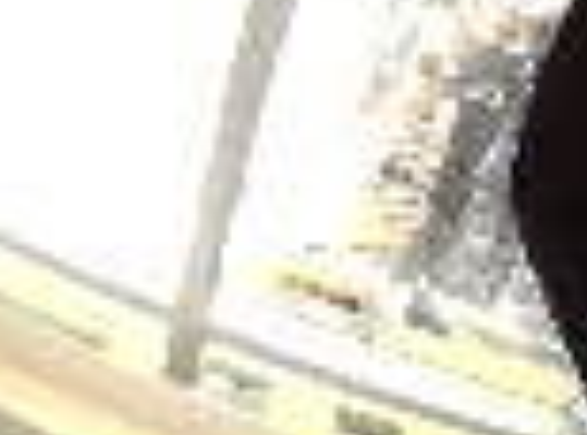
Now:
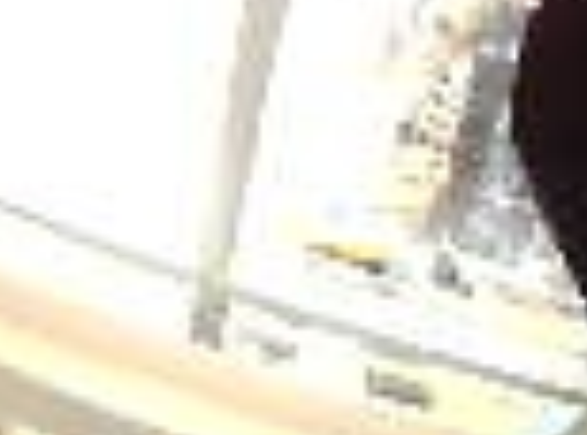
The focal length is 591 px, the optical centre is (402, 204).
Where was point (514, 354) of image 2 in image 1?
[490, 404]
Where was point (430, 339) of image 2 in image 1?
[406, 386]
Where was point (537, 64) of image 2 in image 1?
[537, 130]
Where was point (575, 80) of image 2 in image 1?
[575, 148]
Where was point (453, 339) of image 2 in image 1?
[429, 386]
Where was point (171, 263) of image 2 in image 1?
[149, 298]
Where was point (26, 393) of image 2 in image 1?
out of view
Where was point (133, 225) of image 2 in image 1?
[110, 255]
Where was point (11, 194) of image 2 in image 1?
out of view
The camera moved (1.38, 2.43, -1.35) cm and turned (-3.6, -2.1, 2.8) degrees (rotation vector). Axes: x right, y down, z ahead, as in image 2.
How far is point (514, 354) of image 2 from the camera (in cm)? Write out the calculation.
In image 1: (490, 404)
Lens distortion: too large to triangulate
Estimated depth ≈ 177.1 cm
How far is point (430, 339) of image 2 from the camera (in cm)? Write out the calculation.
In image 1: (406, 386)
Lens distortion: too large to triangulate
Estimated depth ≈ 172.6 cm
